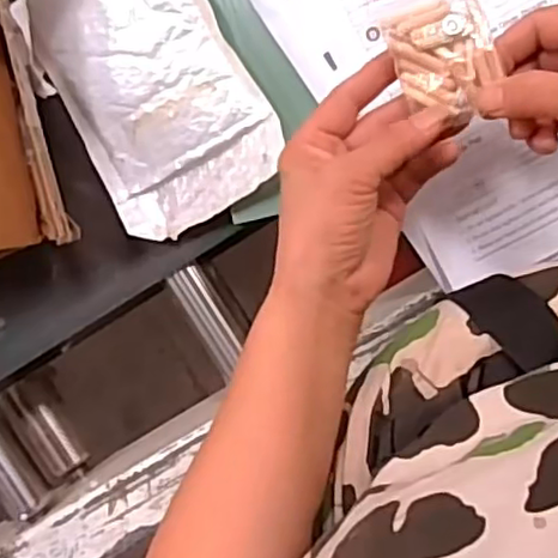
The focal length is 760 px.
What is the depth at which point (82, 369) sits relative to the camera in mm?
1281

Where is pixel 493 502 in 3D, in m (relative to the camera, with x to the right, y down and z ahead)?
(0.063, 0.065, 0.221)

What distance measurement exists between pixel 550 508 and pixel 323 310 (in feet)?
0.569

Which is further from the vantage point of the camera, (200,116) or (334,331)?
(200,116)

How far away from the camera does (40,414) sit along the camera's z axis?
64.8 cm

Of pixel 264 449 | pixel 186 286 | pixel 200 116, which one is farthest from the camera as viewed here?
pixel 186 286

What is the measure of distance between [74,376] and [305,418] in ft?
3.190

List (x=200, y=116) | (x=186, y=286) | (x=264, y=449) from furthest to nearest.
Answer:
1. (x=186, y=286)
2. (x=200, y=116)
3. (x=264, y=449)

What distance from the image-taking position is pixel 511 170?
451 mm

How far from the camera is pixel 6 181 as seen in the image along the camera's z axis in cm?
46.6

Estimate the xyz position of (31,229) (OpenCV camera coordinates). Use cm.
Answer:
(-15.2, -3.2, 48.6)

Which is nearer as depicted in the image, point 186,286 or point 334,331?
point 334,331

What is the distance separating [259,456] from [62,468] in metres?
0.345

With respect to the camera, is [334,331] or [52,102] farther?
[52,102]

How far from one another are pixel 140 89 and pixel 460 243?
21.9cm

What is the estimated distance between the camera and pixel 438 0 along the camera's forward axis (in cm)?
36.7

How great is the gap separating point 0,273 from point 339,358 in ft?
0.902

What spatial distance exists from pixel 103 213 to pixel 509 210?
10.24 inches

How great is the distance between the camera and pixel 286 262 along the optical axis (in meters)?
0.373

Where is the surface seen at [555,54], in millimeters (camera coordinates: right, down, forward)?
(140, -114, 367)

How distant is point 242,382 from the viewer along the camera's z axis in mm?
371

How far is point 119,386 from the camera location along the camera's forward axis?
1315 millimetres

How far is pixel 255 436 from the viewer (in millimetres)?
360
